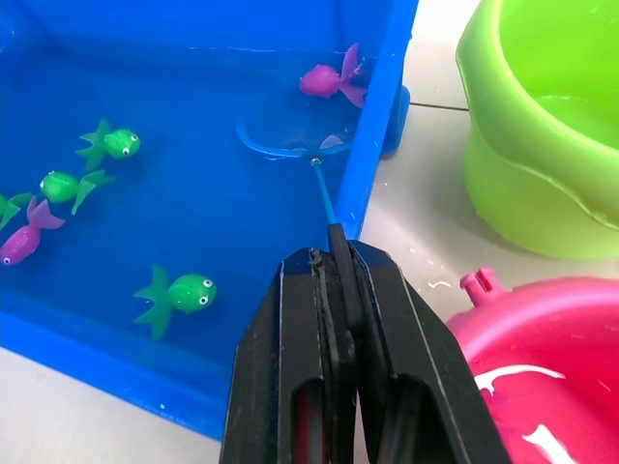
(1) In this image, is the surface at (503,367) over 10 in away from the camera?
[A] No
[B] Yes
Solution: A
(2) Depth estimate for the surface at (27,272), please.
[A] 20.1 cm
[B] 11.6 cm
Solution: A
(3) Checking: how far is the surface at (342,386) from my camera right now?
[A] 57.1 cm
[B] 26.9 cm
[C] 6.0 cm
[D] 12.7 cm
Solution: C
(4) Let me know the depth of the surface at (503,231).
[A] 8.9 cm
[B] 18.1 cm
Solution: B
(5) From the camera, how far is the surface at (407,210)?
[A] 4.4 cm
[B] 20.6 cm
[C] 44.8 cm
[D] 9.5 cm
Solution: B
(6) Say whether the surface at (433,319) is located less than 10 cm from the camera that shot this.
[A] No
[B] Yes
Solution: B
